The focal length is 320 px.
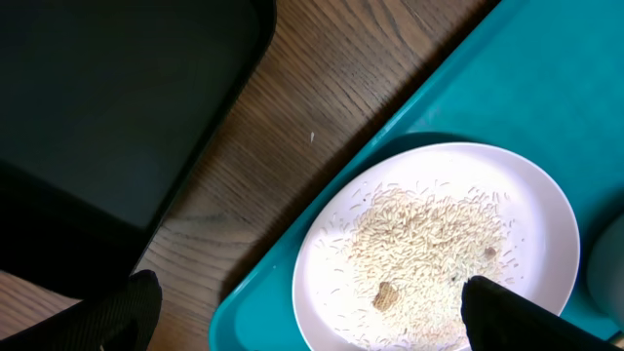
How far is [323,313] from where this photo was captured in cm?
22.0

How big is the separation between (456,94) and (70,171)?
233 mm

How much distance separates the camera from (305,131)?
19.0 centimetres

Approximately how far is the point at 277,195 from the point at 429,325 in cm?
14.6

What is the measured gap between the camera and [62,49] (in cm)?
16.8

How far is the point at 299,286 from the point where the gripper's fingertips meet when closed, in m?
0.113

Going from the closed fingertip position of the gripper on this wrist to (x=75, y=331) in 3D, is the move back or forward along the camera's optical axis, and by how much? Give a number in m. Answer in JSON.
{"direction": "back", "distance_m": 0.033}

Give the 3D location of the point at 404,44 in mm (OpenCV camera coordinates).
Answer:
(52, -75, 179)

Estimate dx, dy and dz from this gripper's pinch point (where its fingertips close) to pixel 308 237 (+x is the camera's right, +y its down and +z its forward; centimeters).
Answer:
(-0.2, 0.3, 9.4)

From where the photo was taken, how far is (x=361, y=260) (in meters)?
0.209

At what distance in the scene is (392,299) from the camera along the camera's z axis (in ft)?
0.719

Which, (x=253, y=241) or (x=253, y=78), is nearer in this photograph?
(x=253, y=78)

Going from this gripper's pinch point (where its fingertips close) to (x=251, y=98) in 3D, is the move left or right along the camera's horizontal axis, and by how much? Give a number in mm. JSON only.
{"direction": "left", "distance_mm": 35}

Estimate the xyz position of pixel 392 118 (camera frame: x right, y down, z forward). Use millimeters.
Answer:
(44, -32, 175)

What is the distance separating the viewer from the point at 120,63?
0.563ft

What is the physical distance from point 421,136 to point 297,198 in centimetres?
8.5

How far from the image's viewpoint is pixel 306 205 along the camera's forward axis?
203 mm

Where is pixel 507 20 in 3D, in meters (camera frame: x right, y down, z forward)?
(0.109, -0.087, 0.176)

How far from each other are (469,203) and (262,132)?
0.138 metres

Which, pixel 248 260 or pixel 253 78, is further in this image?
pixel 248 260

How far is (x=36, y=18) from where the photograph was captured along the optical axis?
163mm

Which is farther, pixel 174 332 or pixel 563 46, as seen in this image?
pixel 174 332

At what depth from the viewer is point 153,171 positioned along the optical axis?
0.190 metres

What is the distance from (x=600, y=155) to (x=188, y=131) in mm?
262

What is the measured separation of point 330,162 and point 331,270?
0.073 metres
